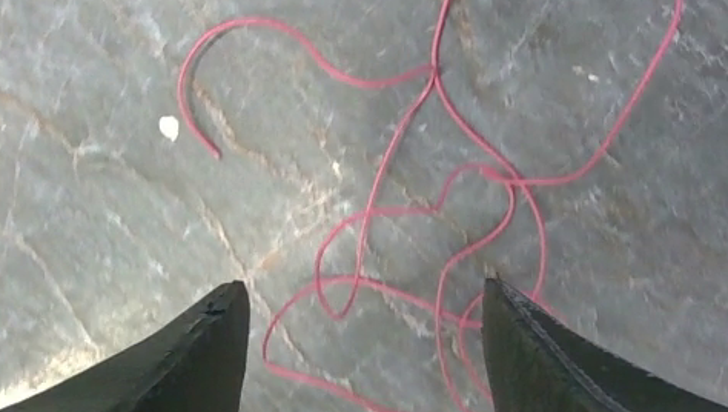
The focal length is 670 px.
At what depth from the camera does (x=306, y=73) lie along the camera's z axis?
19.7 cm

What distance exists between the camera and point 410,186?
0.667 ft

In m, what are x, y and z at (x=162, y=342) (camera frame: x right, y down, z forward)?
(-0.032, 0.022, 0.106)

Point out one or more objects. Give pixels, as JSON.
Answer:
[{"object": "red-pink cable", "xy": [444, 156]}]

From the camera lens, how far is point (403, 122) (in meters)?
0.196

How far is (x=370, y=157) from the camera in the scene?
203 mm

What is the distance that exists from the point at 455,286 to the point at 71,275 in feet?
0.452

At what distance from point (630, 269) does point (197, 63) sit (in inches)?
5.73

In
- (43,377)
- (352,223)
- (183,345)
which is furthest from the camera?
(43,377)

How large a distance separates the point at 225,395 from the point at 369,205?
0.096 metres

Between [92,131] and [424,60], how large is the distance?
0.364 feet

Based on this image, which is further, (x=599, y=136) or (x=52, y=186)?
(x=52, y=186)

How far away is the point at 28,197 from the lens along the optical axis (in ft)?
0.759

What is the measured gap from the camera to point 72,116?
21.7 centimetres

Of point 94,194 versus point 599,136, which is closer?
point 599,136

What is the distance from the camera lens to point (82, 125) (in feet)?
0.713

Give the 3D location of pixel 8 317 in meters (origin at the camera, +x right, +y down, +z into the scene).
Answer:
(-0.136, 0.043, 0.252)

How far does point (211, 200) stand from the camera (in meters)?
0.218
